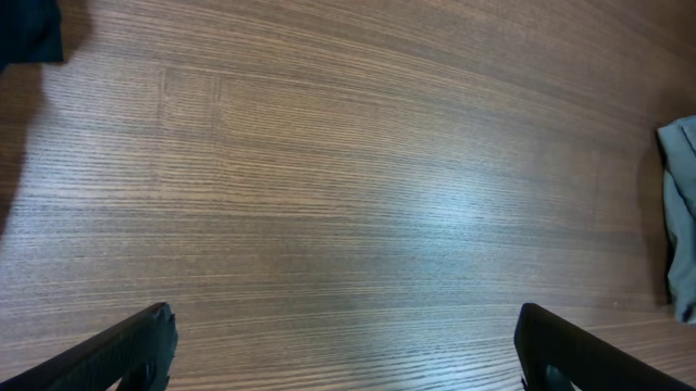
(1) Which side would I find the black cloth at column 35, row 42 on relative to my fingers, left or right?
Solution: left
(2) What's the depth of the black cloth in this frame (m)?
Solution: 0.205
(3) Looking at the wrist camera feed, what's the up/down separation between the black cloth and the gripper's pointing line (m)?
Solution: up: 0.063
